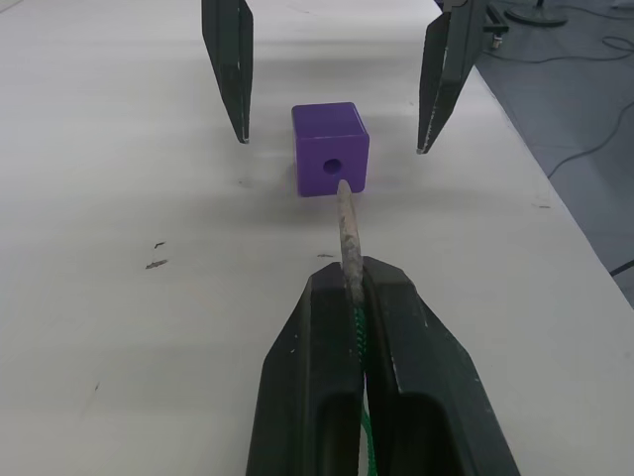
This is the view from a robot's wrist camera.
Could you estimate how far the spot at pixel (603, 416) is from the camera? approx. 0.10 m
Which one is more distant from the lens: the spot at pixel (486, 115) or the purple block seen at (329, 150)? the spot at pixel (486, 115)
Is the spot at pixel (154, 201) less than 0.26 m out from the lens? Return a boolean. true
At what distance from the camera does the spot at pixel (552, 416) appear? approx. 0.10 m
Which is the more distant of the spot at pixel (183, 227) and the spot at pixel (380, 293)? the spot at pixel (183, 227)
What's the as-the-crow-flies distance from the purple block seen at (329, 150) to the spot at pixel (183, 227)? approx. 0.07 m
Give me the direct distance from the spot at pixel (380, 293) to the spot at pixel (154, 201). approx. 0.13 m
